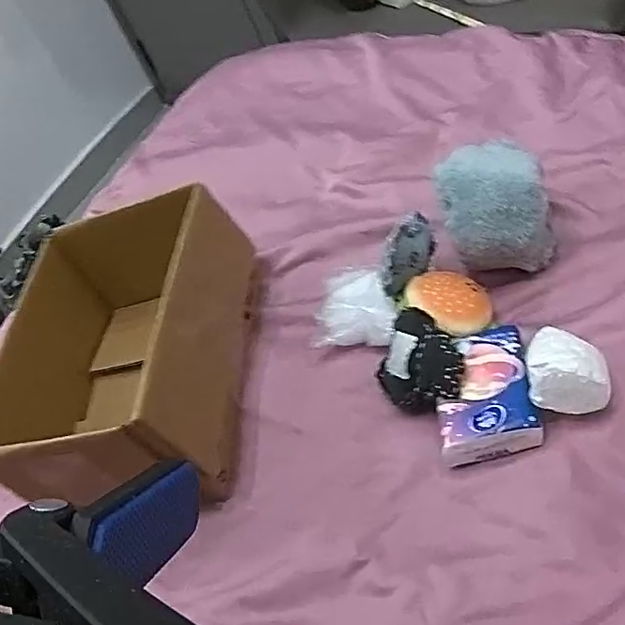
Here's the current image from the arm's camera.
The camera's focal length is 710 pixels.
Input: Looking at the gripper camera image, is the blue-grey fluffy plush wider than 10 centimeters? Write 1 for yes and 0 for no.
Output: 0
Input: From what you can see on screen, is the tan-and-orange burger toy up or down from the blue-and-pink printed tissue pack?
Output: Up
Input: vertically in the picture, does the blue-and-pink printed tissue pack go down or up to reach the blue-grey fluffy plush?
Output: Up
